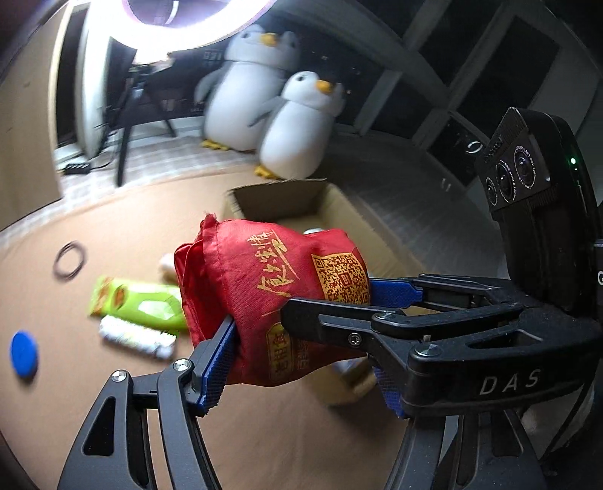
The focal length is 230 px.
Estimate the camera's range to pixel (219, 202). [m] Use a full sentence. The depth of pixel (219, 202) is 0.328 meters.
What distance separates pixel (447, 188) from the camera in m? Use a full sentence. Measured from the camera, pixel (447, 188) is 0.972 meters away.
Find the distance between pixel (320, 92) and the camera. [m] Use a full sentence. In camera coordinates, pixel (320, 92) has a depth of 0.298 meters.
quick q: pixel (193, 146) farther from cam than pixel (306, 190)? Return a boolean. true
